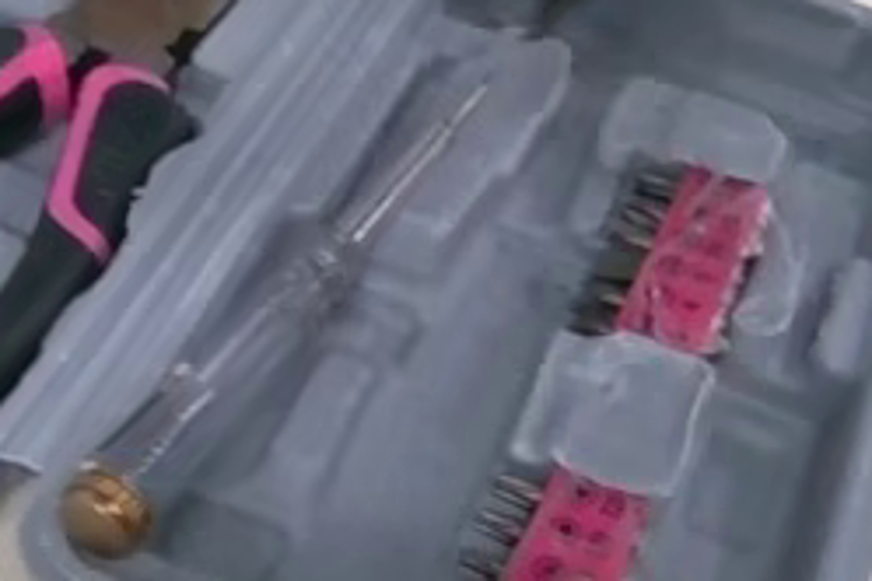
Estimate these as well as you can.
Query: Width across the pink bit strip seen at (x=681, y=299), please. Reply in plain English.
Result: From the image, the width of the pink bit strip seen at (x=681, y=299) is estimated at 1.6 cm.
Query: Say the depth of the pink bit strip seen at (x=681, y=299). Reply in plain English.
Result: The distance from the camera to the pink bit strip seen at (x=681, y=299) is 24.5 cm.
